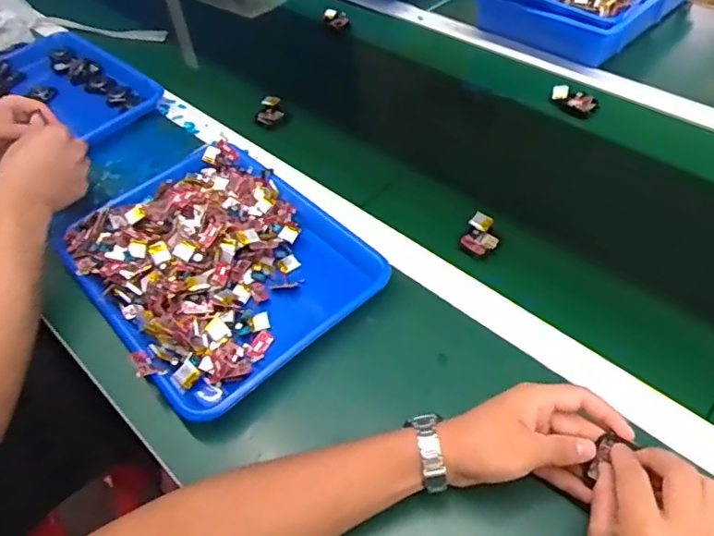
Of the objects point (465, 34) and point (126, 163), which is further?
point (465, 34)

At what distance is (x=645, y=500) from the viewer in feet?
1.13

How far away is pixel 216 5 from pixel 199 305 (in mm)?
1292

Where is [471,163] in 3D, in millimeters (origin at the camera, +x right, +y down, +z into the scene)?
(247, -226, 1212)

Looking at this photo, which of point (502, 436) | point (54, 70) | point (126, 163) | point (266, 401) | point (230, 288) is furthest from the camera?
point (54, 70)

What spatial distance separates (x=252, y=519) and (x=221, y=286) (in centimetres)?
24.9

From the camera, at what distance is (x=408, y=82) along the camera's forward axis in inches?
41.49

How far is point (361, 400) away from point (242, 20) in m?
1.48

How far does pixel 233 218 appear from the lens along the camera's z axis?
615 mm

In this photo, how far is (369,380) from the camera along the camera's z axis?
0.57 metres

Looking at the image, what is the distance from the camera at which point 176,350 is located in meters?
0.54

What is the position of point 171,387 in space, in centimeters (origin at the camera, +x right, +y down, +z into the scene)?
(-16.8, 10.8, 50.7)

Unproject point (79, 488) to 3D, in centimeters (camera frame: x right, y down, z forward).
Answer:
(-41.1, 32.7, 83.3)

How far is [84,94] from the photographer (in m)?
0.86

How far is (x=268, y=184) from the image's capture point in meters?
0.66

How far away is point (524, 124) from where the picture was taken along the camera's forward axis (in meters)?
1.17

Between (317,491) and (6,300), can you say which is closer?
(317,491)

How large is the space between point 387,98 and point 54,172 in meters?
0.63

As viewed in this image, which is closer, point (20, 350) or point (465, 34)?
point (20, 350)

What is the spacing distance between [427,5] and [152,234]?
667mm

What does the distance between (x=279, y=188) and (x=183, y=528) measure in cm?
38.4

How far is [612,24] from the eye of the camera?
2.546 feet

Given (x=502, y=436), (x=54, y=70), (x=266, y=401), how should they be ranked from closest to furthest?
(x=502, y=436), (x=266, y=401), (x=54, y=70)
